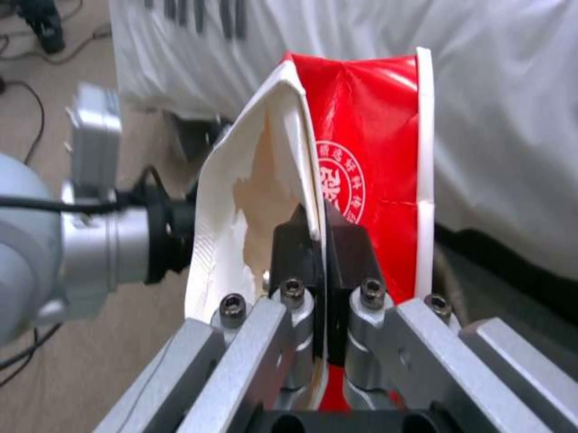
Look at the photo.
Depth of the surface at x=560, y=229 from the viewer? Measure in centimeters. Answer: Roughly 19.2 centimeters.
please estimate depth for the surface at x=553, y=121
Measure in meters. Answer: Roughly 0.175 meters.
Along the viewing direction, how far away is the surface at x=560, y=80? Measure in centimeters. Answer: Roughly 17.0 centimeters.
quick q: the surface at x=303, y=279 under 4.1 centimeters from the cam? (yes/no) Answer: No.
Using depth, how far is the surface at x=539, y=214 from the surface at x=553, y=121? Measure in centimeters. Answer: Roughly 4.8 centimeters.
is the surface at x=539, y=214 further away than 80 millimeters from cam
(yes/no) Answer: Yes.
